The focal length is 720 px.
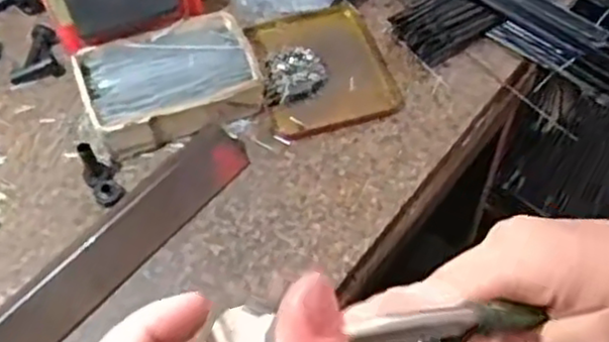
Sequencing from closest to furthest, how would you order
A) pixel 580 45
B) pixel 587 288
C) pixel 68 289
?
1. pixel 587 288
2. pixel 68 289
3. pixel 580 45

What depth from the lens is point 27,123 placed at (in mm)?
567

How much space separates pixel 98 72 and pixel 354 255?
24.2 centimetres

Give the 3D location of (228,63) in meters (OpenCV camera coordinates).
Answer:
(-0.060, -0.085, 0.573)

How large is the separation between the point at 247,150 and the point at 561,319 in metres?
0.321

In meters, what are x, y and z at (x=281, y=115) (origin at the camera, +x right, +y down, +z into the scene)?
(-0.018, -0.043, 0.562)

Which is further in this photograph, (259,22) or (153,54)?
(259,22)

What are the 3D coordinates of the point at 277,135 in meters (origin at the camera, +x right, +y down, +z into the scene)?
(-0.021, -0.027, 0.556)

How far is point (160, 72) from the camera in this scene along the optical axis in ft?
1.826

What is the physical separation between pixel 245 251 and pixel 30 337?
147 millimetres

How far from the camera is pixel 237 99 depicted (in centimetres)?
54.4

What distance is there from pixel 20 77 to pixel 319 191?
10.38 inches

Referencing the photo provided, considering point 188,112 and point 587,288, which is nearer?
point 587,288

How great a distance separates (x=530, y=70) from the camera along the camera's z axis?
0.615m

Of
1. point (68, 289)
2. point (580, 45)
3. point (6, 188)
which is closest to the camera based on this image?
point (68, 289)

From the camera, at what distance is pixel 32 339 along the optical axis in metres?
0.459

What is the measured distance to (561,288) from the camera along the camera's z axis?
0.268 m

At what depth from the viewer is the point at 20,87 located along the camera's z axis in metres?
0.589

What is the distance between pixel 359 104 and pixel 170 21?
0.164 meters

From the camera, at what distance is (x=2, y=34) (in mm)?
629

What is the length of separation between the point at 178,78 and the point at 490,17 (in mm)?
264

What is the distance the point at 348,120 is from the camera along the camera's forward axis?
565 millimetres
